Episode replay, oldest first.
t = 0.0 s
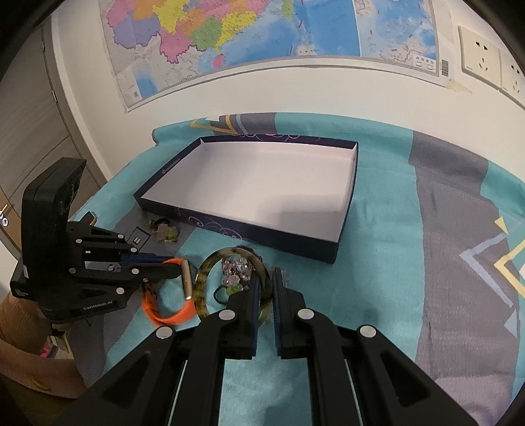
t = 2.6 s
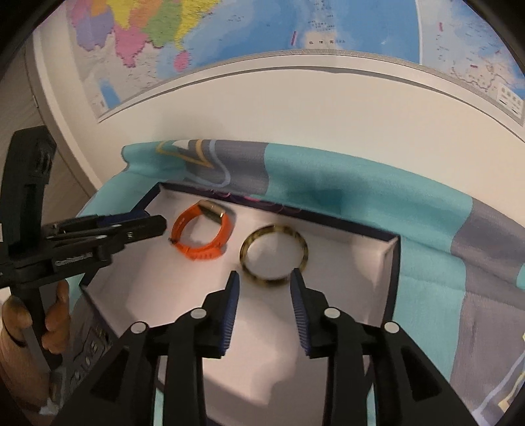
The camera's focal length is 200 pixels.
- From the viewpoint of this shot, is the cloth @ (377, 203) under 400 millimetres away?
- yes
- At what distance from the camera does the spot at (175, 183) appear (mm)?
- 240 millimetres
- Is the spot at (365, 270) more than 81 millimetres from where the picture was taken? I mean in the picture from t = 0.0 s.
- yes
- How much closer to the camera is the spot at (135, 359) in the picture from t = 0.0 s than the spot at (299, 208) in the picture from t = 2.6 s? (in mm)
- 129 millimetres
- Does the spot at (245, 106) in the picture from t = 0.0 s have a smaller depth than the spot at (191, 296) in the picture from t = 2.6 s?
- no
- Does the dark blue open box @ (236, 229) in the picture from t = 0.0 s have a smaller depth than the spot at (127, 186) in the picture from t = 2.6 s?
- yes
